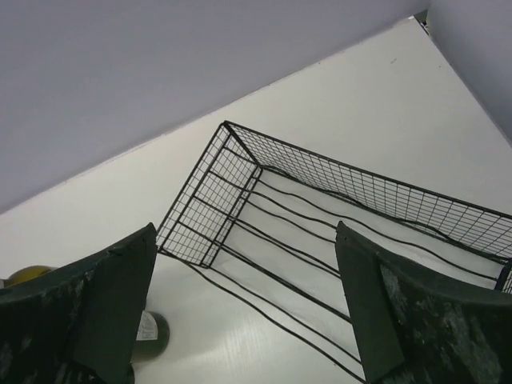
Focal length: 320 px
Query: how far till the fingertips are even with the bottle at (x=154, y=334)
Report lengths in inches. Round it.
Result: 2 inches
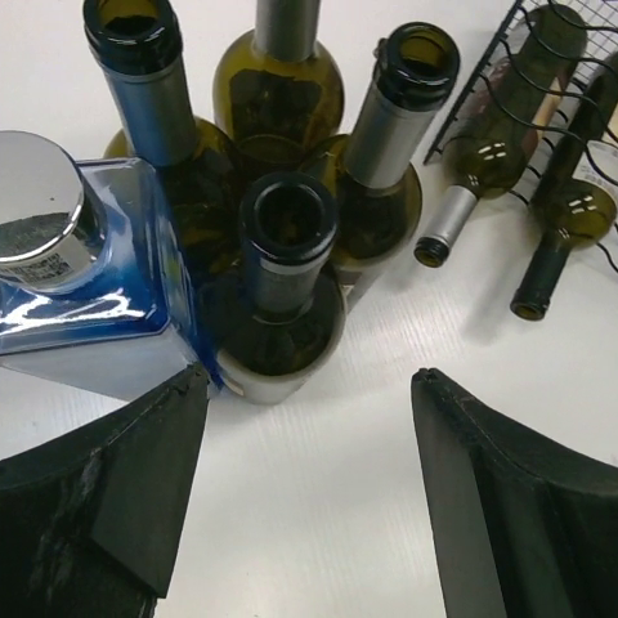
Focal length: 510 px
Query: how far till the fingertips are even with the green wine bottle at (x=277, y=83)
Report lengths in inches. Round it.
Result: 6 inches
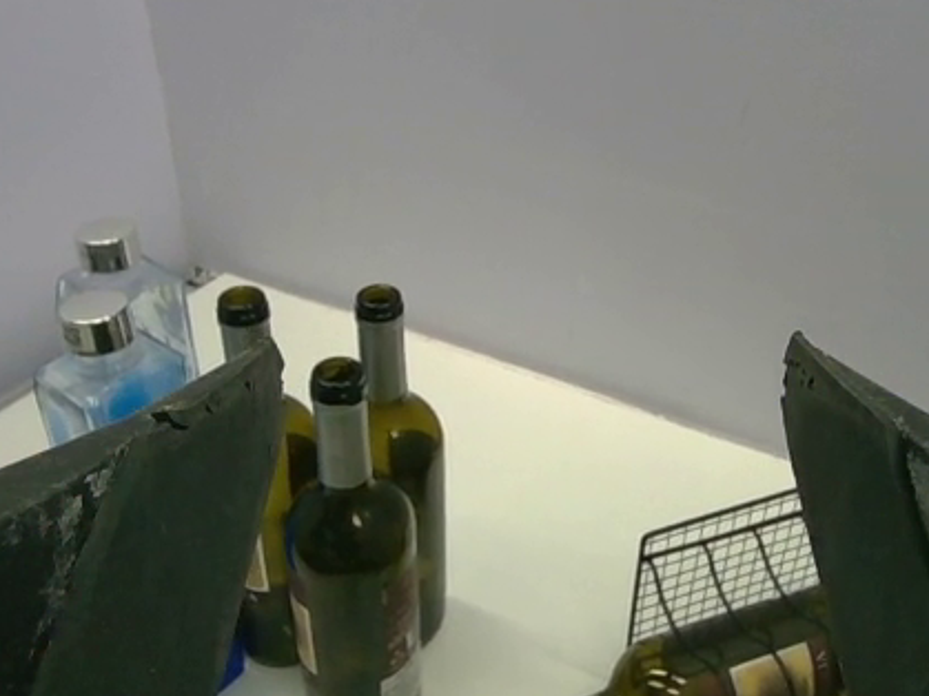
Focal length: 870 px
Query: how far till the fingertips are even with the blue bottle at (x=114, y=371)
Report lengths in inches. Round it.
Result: 6 inches
